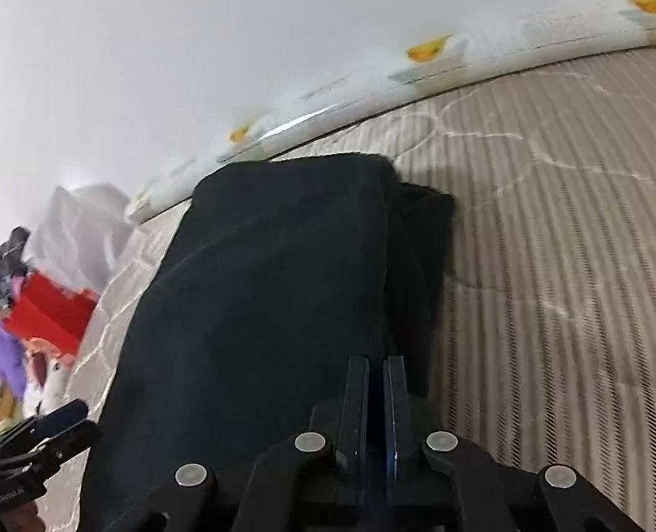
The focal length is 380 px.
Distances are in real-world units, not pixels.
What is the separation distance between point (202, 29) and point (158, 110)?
15.1 centimetres

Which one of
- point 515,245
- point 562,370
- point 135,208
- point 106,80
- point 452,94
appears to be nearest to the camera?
point 562,370

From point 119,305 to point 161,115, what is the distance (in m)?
0.278

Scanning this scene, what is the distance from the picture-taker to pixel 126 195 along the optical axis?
0.649 m

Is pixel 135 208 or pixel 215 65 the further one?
pixel 135 208

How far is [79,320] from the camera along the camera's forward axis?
2.343 feet

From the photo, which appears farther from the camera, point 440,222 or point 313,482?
point 440,222

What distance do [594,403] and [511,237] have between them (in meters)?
0.110

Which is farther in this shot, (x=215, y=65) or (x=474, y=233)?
(x=215, y=65)

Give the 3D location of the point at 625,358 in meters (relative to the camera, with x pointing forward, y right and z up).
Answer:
(0.131, 0.132, -0.042)

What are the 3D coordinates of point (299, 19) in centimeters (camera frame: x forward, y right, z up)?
(36.7, -4.0, 27.7)

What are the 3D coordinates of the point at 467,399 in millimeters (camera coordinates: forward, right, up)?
(167, 66, -64)

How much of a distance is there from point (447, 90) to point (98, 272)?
26.27 inches

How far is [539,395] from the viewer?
0.147 metres

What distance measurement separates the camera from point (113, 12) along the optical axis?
0.373 metres

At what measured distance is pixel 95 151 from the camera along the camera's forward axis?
57.4 centimetres

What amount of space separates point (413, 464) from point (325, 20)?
429 millimetres

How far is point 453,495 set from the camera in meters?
0.061

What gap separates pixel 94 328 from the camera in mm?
488

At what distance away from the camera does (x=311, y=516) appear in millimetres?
65

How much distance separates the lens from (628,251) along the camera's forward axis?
15.6 cm

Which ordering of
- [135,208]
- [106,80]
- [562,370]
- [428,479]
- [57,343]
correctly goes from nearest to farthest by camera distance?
[428,479], [562,370], [106,80], [135,208], [57,343]

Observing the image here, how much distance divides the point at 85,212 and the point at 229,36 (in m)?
0.433
